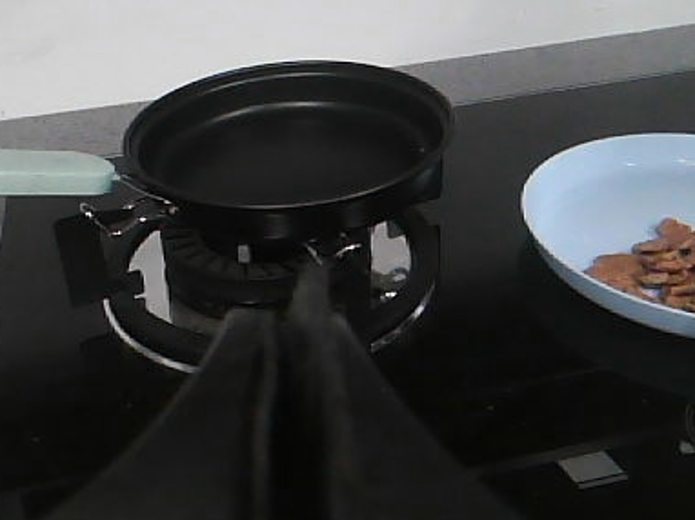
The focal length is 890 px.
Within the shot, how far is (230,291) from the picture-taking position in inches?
16.77

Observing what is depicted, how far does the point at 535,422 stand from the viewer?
15.40 inches

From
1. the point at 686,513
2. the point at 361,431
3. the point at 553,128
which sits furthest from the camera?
the point at 553,128

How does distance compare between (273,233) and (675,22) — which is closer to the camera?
(273,233)

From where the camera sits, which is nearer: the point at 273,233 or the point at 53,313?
the point at 273,233

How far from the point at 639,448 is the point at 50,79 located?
1.628 feet

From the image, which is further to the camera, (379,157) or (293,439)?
(379,157)

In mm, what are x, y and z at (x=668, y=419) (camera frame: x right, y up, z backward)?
(133, -65, -391)

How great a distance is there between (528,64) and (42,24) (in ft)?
1.268

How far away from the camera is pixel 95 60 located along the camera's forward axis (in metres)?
0.667

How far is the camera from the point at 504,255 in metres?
0.495

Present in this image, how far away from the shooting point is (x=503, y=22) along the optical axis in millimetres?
743

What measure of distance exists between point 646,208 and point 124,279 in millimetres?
294

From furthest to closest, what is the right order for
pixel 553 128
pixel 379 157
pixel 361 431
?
pixel 553 128
pixel 379 157
pixel 361 431

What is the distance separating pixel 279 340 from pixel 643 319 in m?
0.342

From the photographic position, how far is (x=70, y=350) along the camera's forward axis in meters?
0.438

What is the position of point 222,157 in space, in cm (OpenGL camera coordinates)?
(-6.7, 5.5, -47.5)

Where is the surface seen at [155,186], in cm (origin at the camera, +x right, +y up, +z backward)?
(-8.6, 3.3, -39.4)

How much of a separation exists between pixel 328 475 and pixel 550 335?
36.8cm

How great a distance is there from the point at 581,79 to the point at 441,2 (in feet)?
0.416

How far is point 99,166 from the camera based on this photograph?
0.378 meters

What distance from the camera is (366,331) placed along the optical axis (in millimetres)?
433

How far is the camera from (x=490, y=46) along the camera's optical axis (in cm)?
75.3
